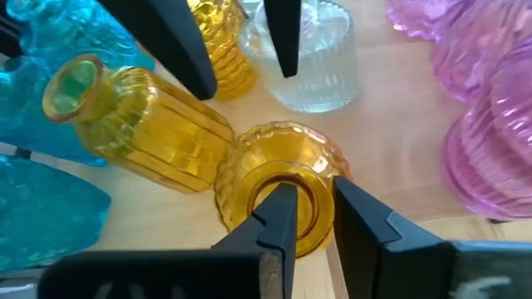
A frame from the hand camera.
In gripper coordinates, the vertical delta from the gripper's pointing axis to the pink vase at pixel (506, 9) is seven centimetres up.
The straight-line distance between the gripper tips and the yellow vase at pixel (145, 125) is ten centimetres.
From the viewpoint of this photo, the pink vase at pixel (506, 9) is thirteen centimetres away.
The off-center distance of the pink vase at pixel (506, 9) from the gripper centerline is nine centimetres to the right.
